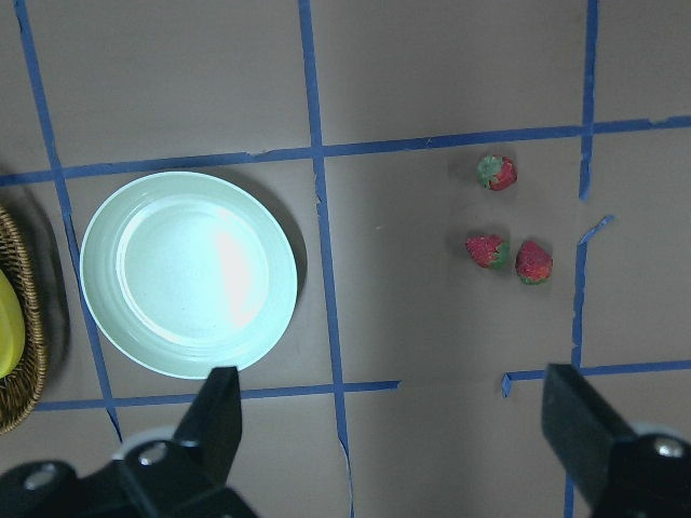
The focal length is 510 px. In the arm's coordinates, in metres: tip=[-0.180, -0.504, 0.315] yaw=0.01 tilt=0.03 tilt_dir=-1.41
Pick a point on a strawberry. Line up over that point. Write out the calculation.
Strawberry: at (488, 250)
Going straight down, the gripper lands at: (372, 217)
Offset right in the image ≈ 0.102 m
Offset up in the image ≈ -0.027 m
Image right, in the arm's axes = (cos(yaw), sin(yaw)) = (cos(0.01), sin(0.01)) = (1.000, 0.010)
Image up, in the arm's axes = (-sin(yaw), cos(yaw)) = (-0.010, 1.000)
Move = offset right · image right + offset up · image up = 0.102 · (1.000, 0.010) + (-0.027) · (-0.010, 1.000) = (0.102, -0.026) m
Target = tip + move = (-0.180, -0.504) + (0.102, -0.026) = (-0.078, -0.530) m
Distance to move = √(0.102² + (-0.026)²) = 0.105 m
Already lined up (within 0.02 m)? 0.105 ≥ 0.02, so no
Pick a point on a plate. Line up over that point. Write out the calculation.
Plate: at (188, 274)
Going straight down, the gripper lands at: (372, 217)
Offset right in the image ≈ -0.173 m
Offset up in the image ≈ -0.050 m
Image right, in the arm's axes = (cos(yaw), sin(yaw)) = (cos(0.01), sin(0.01)) = (1.000, 0.010)
Image up, in the arm's axes = (-sin(yaw), cos(yaw)) = (-0.010, 1.000)
Move = offset right · image right + offset up · image up = -0.173 · (1.000, 0.010) + (-0.050) · (-0.010, 1.000) = (-0.172, -0.052) m
Target = tip + move = (-0.180, -0.504) + (-0.172, -0.052) = (-0.352, -0.556) m
Distance to move = √((-0.172)² + (-0.052)²) = 0.180 m
Already lined up (within 0.02 m)? 0.180 ≥ 0.02, so no
